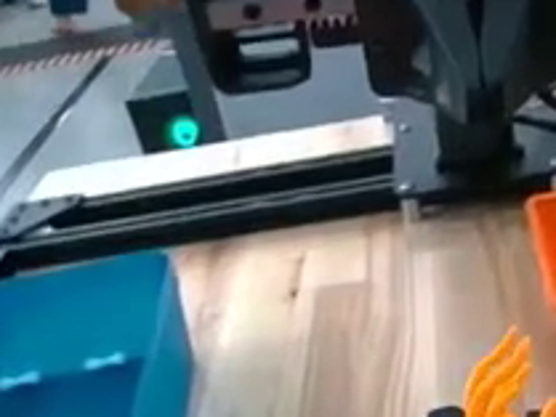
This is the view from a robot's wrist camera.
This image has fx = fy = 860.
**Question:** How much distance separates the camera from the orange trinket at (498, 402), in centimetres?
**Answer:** Approximately 10.0 cm

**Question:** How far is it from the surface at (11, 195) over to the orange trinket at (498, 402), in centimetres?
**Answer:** Approximately 332.4 cm

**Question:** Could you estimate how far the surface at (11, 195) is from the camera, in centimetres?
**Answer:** Approximately 328.4 cm

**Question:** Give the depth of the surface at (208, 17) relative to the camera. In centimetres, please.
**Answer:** Approximately 30.6 cm

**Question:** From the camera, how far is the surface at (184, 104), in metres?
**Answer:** Approximately 2.134 m

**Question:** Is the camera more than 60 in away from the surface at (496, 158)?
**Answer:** No

